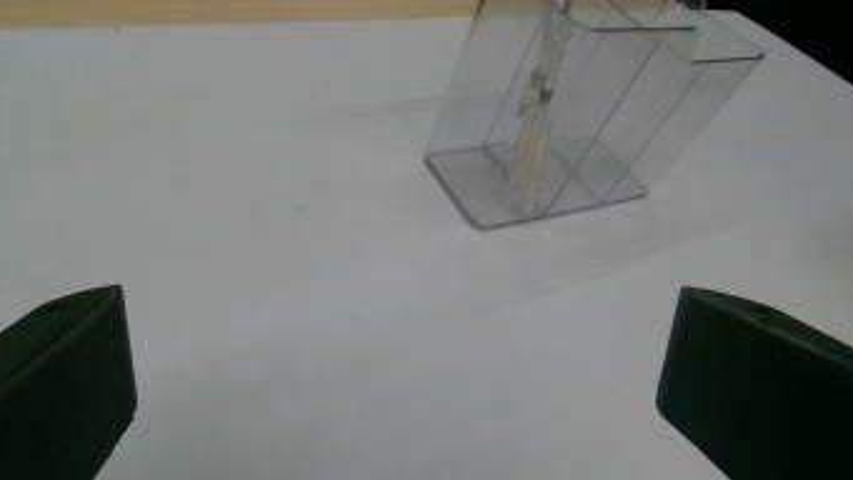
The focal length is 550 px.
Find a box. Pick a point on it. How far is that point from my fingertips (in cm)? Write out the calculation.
Where the fingertips would meet: at (408, 310), depth ≈ 11.2 cm
Box: at (586, 118), depth ≈ 22.8 cm
Forward = object depth - fingertip depth = 22.8 - 11.2 = 11.6 cm
Right of the fingertips ≈ 8.5 cm
Down from the fingertips ≈ -7.9 cm
Total distance = √(forward² + right² + down²) = √(11.6² + 8.5² + (-7.9)²) = 16.4 cm
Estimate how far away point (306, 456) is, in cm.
17.9
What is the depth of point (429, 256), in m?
0.25
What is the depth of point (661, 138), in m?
0.27
